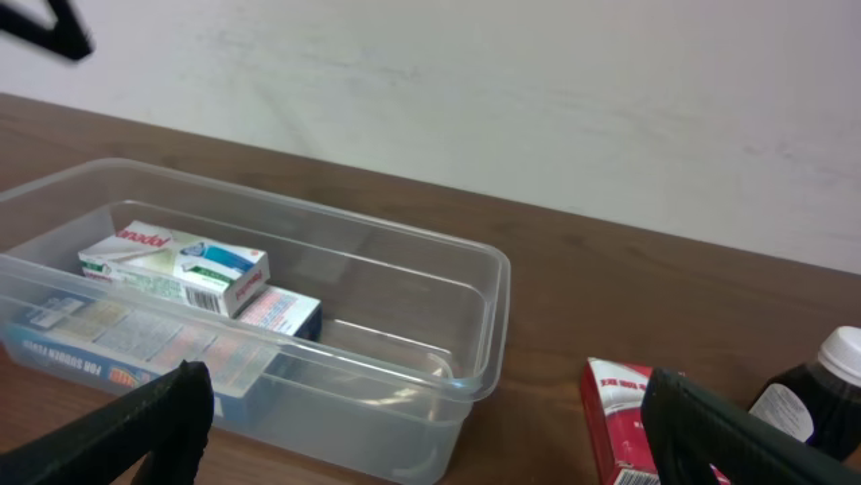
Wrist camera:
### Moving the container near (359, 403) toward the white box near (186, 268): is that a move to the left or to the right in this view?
left

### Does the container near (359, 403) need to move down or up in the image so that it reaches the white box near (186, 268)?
up

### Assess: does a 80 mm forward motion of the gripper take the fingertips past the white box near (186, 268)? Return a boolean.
False

